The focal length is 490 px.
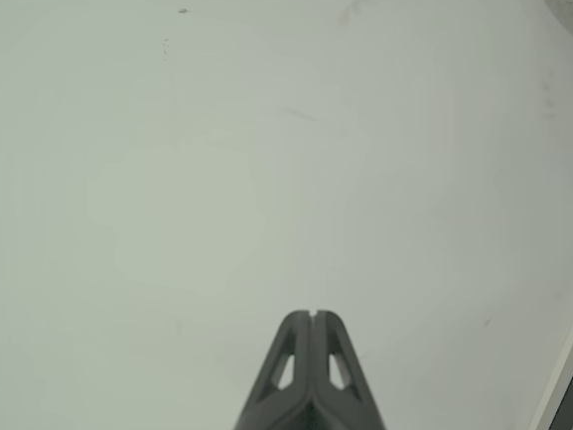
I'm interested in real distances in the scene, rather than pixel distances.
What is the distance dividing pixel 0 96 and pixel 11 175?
8.3 centimetres

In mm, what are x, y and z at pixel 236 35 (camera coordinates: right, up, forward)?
(-50, 177, 519)

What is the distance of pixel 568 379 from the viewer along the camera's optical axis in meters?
0.658

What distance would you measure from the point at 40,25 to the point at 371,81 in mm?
333

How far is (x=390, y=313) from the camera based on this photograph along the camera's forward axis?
2.064 ft

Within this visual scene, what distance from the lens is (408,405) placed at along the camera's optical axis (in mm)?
683

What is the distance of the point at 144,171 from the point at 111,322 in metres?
0.210

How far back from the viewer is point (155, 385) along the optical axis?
66.4 centimetres

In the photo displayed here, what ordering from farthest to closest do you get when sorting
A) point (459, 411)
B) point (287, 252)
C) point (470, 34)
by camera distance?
point (459, 411) → point (287, 252) → point (470, 34)

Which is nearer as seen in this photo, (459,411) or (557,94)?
(557,94)

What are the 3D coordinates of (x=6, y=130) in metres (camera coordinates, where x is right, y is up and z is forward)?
(-0.298, 0.088, 0.545)

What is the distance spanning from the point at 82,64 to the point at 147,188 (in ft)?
0.450

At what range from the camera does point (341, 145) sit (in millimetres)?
557

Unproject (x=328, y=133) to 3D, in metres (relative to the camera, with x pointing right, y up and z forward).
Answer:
(0.045, 0.089, 0.552)

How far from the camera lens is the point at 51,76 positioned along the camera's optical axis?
52.9 cm

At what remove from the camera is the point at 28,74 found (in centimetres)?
52.8

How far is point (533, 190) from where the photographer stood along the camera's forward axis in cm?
57.6

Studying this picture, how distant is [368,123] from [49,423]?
2.007 feet

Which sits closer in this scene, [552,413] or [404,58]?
[404,58]

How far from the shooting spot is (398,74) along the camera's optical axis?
533 millimetres

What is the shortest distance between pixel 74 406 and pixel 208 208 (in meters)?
0.365

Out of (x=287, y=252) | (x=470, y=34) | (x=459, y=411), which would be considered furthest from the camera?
(x=459, y=411)
